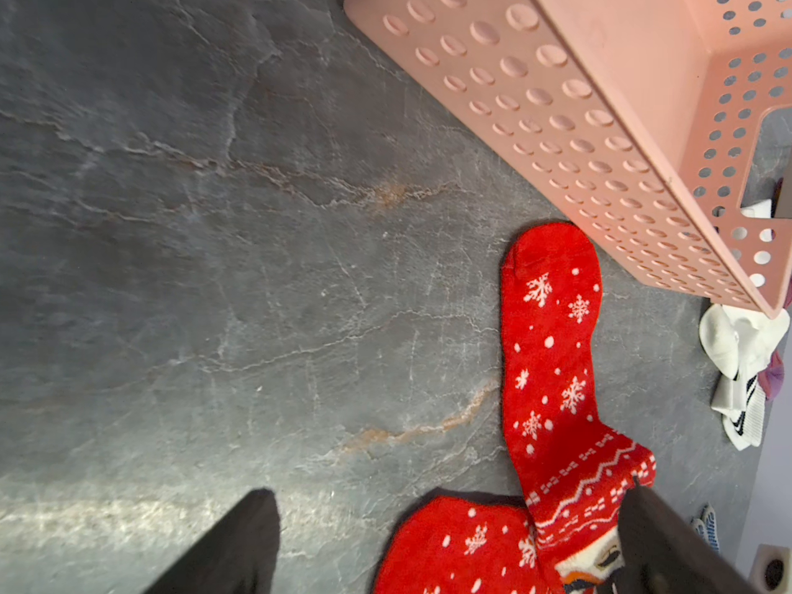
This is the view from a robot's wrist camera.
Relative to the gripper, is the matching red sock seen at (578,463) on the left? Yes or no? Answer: no
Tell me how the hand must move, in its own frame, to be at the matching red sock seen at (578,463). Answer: 3.1 inches right, 4.2 inches down, 4.1 inches forward
